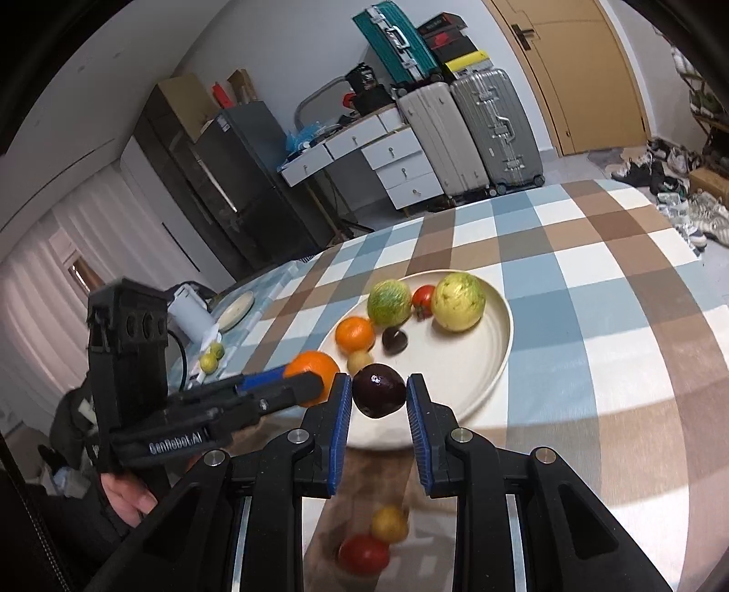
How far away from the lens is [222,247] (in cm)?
259.3

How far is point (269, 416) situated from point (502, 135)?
1651 millimetres

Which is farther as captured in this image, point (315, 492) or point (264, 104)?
point (264, 104)

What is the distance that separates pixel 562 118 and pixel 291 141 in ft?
6.72

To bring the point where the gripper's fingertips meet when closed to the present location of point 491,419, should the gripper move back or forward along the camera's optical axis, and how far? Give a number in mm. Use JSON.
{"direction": "forward", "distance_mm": 49}

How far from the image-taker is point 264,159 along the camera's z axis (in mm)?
1732

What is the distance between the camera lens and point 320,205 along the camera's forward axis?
6.862 ft

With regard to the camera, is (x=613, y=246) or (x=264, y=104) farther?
(x=264, y=104)

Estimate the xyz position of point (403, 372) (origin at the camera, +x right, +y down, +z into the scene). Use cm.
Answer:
(2.4, 5.1, 25.0)

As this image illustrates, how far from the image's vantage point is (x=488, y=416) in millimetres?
181

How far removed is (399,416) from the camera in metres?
0.22

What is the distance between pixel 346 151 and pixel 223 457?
1.85 meters

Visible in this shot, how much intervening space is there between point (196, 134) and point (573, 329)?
279.0 cm

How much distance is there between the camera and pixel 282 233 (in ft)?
7.08

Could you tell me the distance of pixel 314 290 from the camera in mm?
504

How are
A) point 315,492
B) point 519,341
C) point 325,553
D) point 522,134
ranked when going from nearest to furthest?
point 315,492, point 325,553, point 519,341, point 522,134

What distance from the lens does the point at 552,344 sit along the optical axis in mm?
192

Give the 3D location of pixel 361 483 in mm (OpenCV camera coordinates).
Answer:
(-12, 129, 188)

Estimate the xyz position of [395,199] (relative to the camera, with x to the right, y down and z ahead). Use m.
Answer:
(0.116, -0.766, 1.740)

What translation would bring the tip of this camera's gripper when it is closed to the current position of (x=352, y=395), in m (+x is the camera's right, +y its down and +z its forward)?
(-0.013, 0.001, 0.000)

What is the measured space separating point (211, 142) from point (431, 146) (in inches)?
66.78

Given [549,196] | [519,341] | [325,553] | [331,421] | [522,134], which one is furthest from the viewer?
[522,134]

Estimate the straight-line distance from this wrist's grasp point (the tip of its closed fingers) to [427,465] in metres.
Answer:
0.06

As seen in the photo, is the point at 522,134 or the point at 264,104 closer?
the point at 522,134

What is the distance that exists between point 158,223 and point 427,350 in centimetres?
371.8

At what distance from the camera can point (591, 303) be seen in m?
0.19

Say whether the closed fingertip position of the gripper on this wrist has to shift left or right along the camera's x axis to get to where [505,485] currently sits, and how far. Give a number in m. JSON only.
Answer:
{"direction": "right", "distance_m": 0.037}
